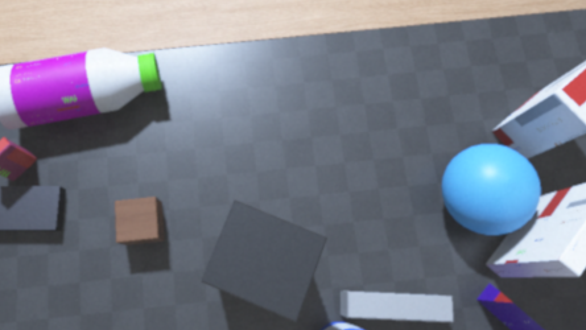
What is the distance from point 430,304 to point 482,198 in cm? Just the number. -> 8
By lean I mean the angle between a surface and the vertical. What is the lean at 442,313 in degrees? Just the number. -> 89
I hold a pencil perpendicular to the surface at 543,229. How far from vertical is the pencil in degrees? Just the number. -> 90
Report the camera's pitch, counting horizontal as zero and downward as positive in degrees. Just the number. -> 77
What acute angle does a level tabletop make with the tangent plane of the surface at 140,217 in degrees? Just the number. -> 0
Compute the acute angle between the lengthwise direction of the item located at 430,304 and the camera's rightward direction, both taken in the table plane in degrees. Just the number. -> 1
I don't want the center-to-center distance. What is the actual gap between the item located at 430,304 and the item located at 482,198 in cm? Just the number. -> 5
